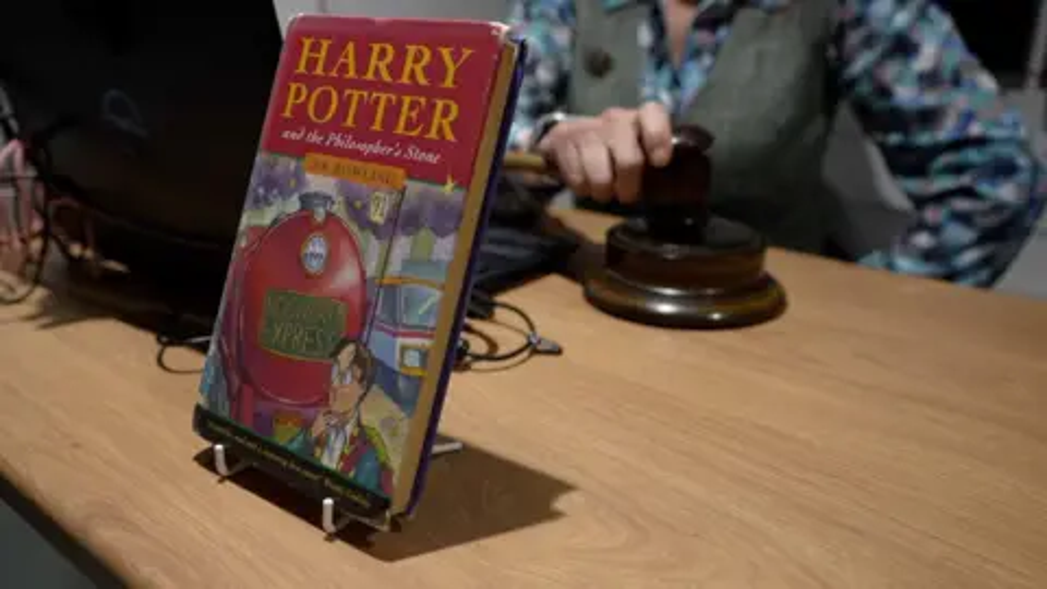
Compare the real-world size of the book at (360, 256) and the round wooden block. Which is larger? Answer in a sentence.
Of the book at (360, 256) and the round wooden block, the bigger one in real life is the book.
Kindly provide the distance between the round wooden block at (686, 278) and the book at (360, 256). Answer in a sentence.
Measured in 3D, the distance from the round wooden block at (686, 278) to the book at (360, 256) is 28.2 centimeters.
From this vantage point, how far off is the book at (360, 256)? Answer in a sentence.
The range from the camera to the book at (360, 256) is 53.6 centimeters.
